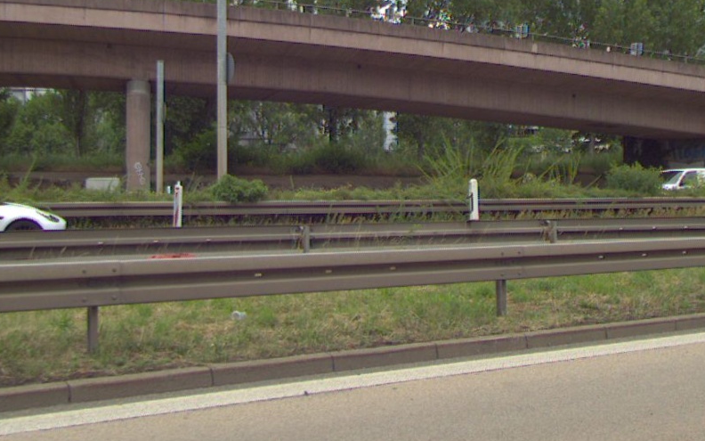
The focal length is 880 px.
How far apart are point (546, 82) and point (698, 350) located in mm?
36516

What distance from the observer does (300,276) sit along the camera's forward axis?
7.12m

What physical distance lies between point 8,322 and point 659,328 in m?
5.97

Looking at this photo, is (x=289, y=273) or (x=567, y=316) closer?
(x=289, y=273)

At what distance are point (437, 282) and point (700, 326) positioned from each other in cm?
268

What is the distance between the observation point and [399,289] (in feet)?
30.1

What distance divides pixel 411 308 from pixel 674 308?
9.21 ft

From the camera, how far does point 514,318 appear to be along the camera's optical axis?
813 cm

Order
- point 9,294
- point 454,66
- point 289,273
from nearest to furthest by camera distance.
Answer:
point 9,294, point 289,273, point 454,66

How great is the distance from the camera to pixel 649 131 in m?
51.8

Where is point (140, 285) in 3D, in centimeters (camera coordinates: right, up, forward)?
(-157, -46, 640)

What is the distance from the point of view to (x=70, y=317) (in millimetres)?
7261

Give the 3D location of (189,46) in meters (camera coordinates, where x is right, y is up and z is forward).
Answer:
(-6.95, 7.09, 36.52)

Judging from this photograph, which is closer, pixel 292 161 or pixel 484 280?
pixel 484 280

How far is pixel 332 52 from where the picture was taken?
125 feet

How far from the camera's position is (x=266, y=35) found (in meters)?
35.8

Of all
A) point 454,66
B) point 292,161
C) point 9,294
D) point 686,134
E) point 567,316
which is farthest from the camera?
point 686,134

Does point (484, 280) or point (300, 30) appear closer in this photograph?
point (484, 280)

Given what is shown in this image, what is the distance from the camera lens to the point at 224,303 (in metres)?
8.12

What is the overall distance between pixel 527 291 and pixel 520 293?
0.46 ft

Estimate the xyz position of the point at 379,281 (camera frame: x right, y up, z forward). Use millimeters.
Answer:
(225, -497, 7583)

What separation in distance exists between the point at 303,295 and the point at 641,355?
10.5 feet

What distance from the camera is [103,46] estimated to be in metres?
35.6
